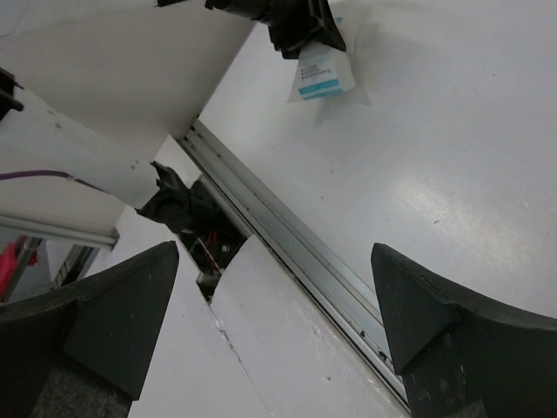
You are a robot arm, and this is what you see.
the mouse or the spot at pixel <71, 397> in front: no mouse in this image
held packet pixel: <321, 73>
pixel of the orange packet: not visible
